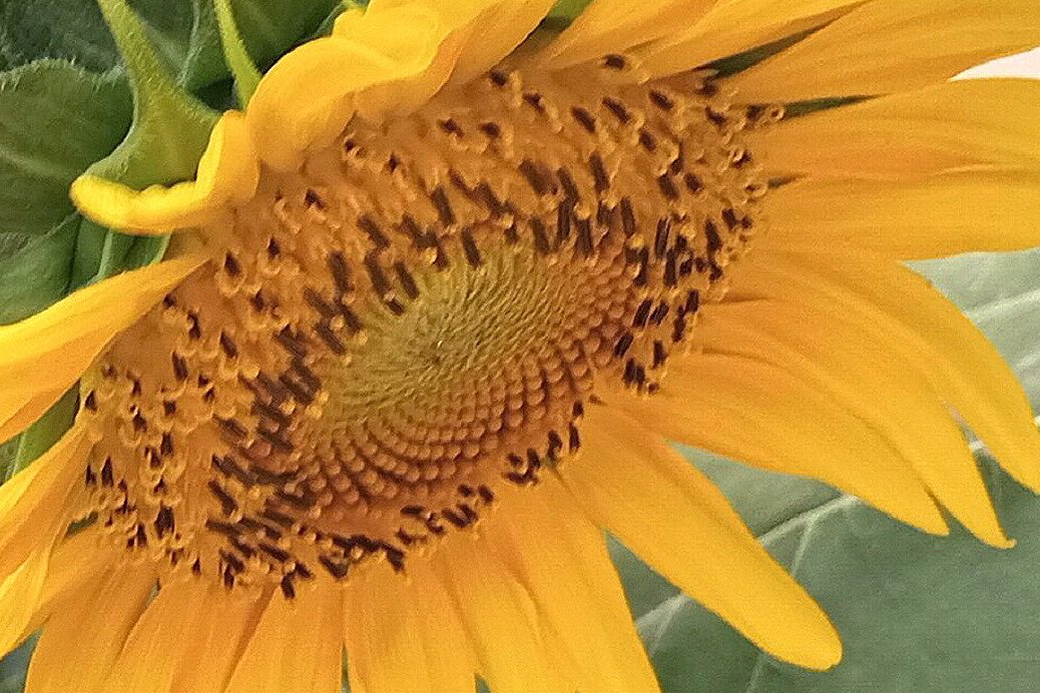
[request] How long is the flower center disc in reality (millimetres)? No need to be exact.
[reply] 118 mm
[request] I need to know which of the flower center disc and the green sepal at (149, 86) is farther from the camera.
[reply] the flower center disc
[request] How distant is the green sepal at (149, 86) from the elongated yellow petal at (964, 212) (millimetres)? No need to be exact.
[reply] 128 mm
